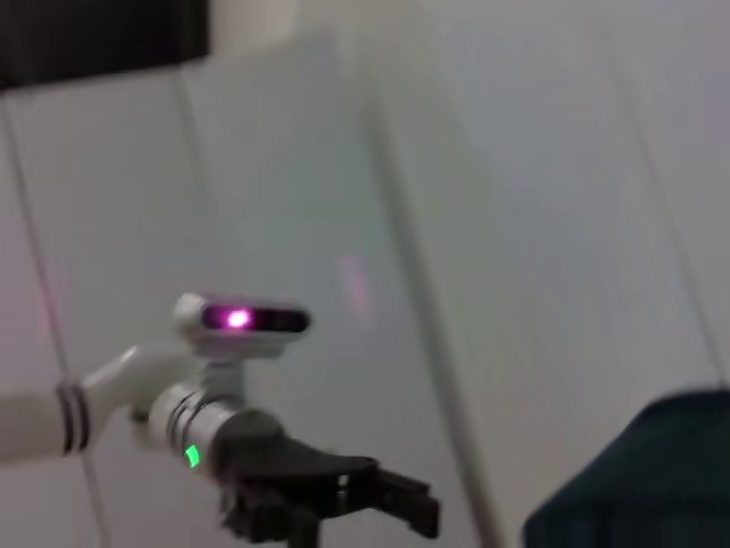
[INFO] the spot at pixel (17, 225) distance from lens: 1.5 metres
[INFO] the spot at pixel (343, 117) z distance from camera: 1.5 metres
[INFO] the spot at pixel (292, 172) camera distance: 1.5 metres
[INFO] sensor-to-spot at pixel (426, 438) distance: 1.5 metres
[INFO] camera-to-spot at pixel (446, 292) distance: 1.3 metres
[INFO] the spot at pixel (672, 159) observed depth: 0.7 metres
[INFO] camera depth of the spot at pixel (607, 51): 0.7 metres
